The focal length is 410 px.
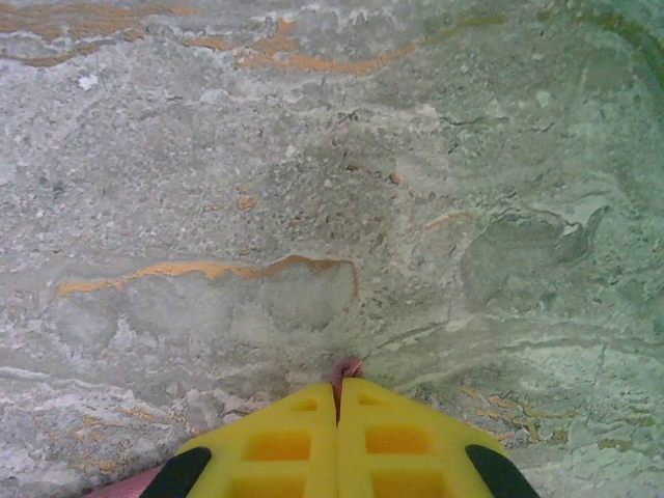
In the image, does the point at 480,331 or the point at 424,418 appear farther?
the point at 480,331

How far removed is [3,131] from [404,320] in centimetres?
9.7

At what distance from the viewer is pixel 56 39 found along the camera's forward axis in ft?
0.274

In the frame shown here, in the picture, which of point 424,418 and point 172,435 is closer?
point 424,418

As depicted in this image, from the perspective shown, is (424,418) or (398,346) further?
(398,346)

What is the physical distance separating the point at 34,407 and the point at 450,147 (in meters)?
0.113

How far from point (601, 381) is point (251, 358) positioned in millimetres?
84

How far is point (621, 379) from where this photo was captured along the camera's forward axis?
0.097 meters

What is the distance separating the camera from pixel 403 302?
0.093m

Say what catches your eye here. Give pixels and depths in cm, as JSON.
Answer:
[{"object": "grey-green marbled table", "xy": [312, 156], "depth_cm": 8.8}, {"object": "maroon t-shirt", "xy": [344, 367], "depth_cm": 9.5}]

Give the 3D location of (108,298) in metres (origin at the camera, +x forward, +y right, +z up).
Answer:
(0.091, -0.051, -0.011)

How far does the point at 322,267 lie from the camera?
9.1 centimetres

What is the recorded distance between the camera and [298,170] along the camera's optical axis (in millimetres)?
88

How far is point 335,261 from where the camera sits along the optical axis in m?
0.091

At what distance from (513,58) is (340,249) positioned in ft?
0.181

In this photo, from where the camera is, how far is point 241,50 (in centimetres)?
8.5

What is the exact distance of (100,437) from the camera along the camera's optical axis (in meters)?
0.096

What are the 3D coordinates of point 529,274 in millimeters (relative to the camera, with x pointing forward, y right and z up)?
(93, 45, -6)
